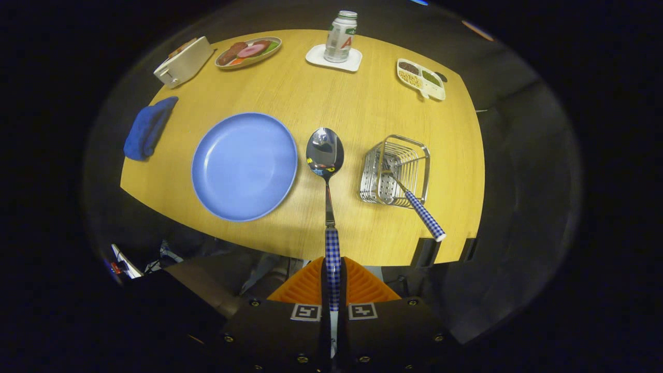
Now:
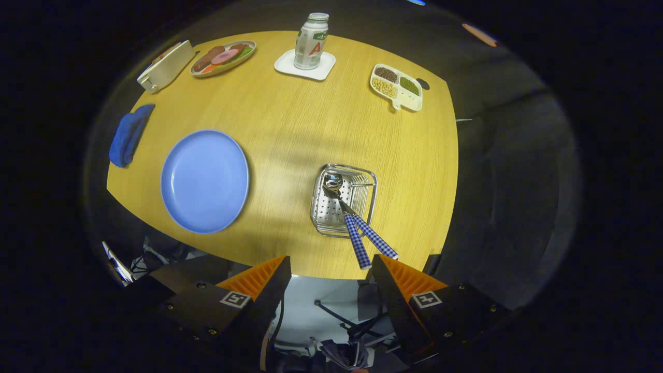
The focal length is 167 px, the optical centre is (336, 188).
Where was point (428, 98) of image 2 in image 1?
[448, 89]
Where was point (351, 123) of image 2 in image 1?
[389, 110]
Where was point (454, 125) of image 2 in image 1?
[474, 113]
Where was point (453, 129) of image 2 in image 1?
[474, 116]
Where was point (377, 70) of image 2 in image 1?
[400, 64]
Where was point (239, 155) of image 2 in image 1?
[285, 135]
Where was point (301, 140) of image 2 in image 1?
[345, 124]
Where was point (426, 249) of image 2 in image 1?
[464, 232]
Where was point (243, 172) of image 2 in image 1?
[290, 153]
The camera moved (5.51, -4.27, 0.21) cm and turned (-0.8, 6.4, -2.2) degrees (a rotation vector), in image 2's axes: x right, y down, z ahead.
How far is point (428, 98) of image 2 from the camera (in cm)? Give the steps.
Same point in image 1: (448, 89)
Lens distortion: too large to triangulate
Estimated depth ≈ 37.2 cm
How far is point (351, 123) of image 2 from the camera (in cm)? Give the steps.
Same point in image 1: (389, 110)
Lens distortion: too large to triangulate
Estimated depth ≈ 31.7 cm
